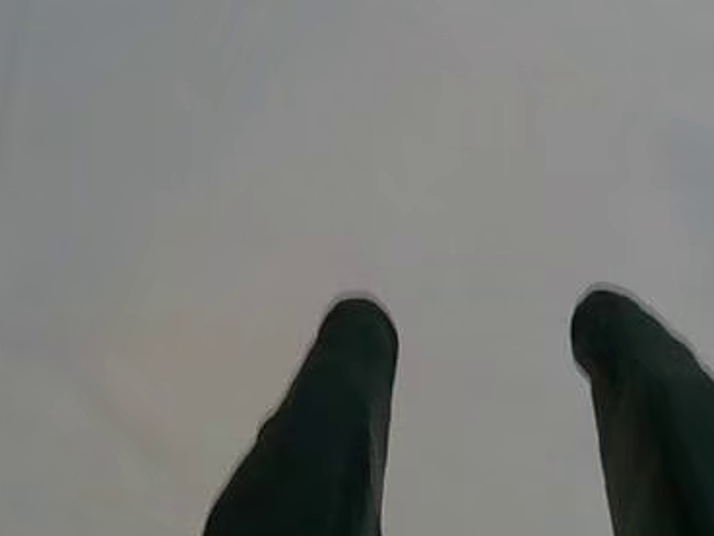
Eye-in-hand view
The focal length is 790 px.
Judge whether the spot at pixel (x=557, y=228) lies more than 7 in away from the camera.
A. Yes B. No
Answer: A
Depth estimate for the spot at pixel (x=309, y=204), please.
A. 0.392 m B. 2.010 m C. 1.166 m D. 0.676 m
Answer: A
